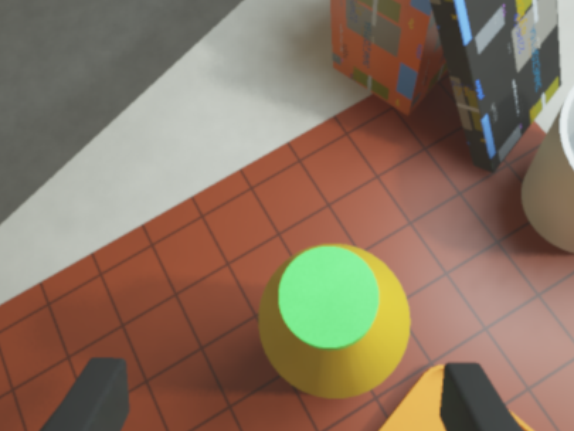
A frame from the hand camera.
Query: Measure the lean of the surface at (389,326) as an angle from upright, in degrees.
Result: 26
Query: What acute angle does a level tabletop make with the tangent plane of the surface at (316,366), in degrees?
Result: 64
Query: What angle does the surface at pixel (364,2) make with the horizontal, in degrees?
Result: 90
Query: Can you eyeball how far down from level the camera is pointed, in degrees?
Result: 71
